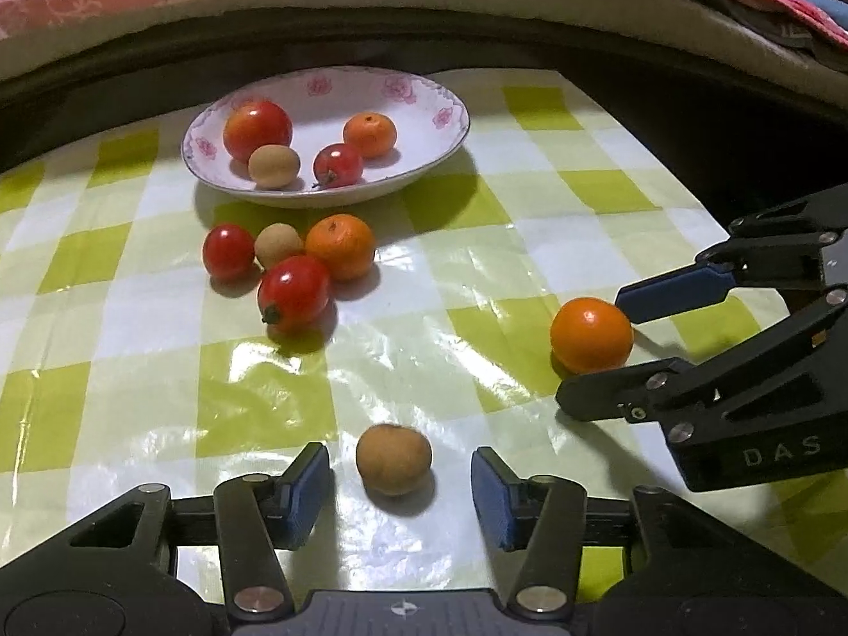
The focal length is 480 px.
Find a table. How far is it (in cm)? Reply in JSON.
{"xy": [84, 377], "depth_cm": 18.5}
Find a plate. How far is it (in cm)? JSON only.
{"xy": [443, 108], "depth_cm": 29.8}
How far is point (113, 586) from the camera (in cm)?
5.6
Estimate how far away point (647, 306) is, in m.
0.19
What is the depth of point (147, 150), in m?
0.31
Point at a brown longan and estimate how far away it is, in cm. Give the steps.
Location: (393, 460)
Endpoints: (355, 460), (432, 460)
Size in pixels = 432 − 355 = 77 px
True size ≈ 2.5 cm
Depth = focal length × true size ÷ size in pixels = 480 × 2.5 ÷ 77 = 15.6 cm
